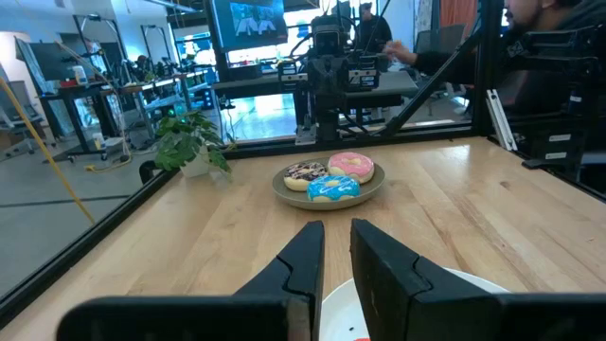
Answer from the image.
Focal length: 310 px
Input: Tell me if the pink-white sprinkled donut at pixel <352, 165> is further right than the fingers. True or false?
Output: True
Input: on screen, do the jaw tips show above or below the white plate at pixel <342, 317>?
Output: The jaw tips appear above the white plate at pixel <342, 317> in the image.
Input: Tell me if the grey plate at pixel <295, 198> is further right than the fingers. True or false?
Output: False
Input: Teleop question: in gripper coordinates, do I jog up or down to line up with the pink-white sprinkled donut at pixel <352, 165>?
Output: Move the gripper down.
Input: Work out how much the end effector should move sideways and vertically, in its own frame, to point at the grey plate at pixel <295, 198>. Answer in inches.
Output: Move 1.0in to the left and 5.9in down.
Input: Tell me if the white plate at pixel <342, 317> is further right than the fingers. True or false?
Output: True
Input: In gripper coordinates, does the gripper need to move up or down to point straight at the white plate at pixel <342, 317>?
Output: Shift down.
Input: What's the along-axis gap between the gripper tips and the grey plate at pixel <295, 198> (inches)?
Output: Approximately 13.8in.
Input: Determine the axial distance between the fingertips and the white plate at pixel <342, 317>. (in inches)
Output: 4.5in or so.
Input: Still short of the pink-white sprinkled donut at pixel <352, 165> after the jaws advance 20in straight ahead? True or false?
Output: False
